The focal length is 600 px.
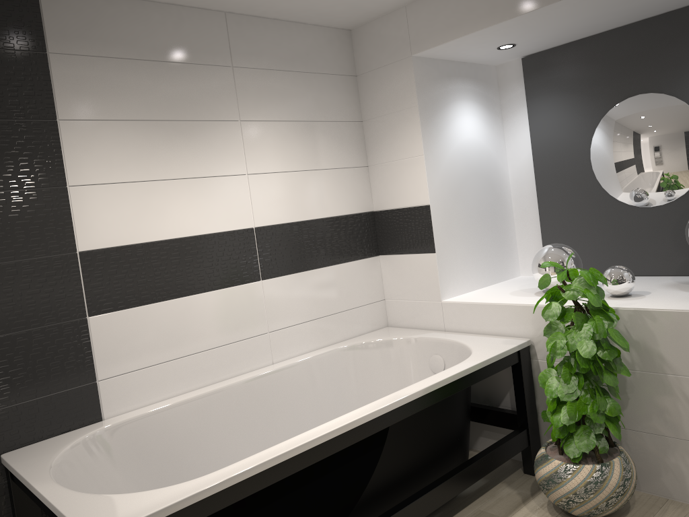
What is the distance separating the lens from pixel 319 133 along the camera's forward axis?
3456mm

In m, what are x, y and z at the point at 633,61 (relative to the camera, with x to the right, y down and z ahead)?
(1.58, -0.97, 3.26)

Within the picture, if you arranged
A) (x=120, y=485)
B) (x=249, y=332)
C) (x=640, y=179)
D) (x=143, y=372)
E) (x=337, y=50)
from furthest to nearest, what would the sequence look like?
(x=337, y=50)
(x=640, y=179)
(x=249, y=332)
(x=143, y=372)
(x=120, y=485)

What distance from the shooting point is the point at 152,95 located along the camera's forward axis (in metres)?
2.78

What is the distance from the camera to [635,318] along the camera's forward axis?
8.60 ft

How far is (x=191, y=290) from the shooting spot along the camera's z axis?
9.41 feet

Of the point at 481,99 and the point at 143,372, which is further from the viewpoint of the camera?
the point at 481,99

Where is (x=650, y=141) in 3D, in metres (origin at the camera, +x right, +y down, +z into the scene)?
(1.64, -0.52, 3.20)

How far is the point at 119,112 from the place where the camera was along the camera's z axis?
267cm

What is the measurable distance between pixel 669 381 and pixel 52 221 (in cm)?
268

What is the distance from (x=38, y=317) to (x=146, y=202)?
0.67m

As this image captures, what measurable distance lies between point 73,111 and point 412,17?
1.85 meters

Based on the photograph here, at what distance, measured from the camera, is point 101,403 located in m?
2.57

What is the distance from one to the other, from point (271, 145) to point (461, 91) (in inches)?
49.4

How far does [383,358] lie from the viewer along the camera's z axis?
342 centimetres

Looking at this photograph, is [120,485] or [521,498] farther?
[521,498]

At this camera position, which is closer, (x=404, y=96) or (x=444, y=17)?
(x=444, y=17)

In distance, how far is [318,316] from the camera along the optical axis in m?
3.39

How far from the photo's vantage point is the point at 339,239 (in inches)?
139

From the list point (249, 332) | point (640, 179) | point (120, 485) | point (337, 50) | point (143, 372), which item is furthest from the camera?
point (337, 50)

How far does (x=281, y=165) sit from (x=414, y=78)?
90cm

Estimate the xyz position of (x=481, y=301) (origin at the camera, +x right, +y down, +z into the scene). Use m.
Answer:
(0.74, 0.34, 3.23)

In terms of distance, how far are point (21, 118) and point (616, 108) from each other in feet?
9.83
